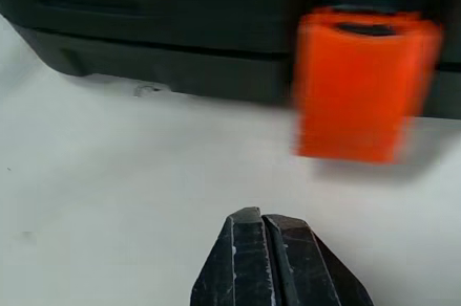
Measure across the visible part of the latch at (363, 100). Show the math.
Actual span ≈ 3.4 cm
Opposite edges: (359, 162), (371, 13)
Span in pixels = √((371 - 359)² + (162 - 13)²) = 149 px
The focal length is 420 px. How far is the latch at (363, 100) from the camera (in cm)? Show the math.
Depth = focal length · actual span / span in pixels = 420 · 3.4 / 149 = 9.6 cm
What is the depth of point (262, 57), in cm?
11.4
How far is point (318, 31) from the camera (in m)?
0.087
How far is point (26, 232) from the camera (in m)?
0.128
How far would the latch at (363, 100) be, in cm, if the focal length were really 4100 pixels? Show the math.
Depth = focal length · actual span / span in pixels = 4100 · 3.4 / 149 = 93.6 cm
